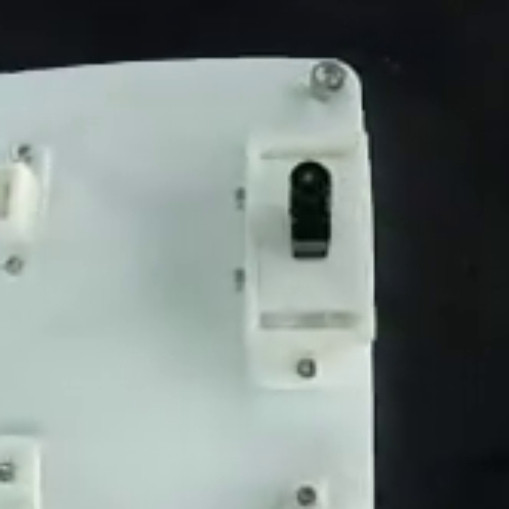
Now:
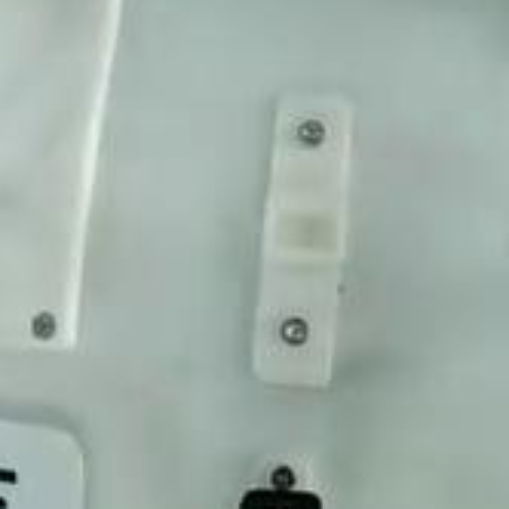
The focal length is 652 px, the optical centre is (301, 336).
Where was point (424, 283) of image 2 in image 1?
out of view
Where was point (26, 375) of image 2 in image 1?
out of view
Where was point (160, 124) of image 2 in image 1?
out of view
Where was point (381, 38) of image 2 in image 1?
[61, 374]
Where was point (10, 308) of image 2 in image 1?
out of view
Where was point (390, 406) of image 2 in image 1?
out of view
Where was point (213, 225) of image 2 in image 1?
out of view
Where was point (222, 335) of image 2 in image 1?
out of view
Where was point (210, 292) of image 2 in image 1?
out of view
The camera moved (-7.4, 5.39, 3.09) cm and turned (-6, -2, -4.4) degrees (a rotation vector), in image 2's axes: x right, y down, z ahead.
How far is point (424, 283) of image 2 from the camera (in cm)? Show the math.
In image 1: out of view, so can't triangulate
Depth ≈ 13.1 cm
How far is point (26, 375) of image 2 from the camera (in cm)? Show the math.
In image 1: out of view, so can't triangulate
Depth ≈ 12.9 cm
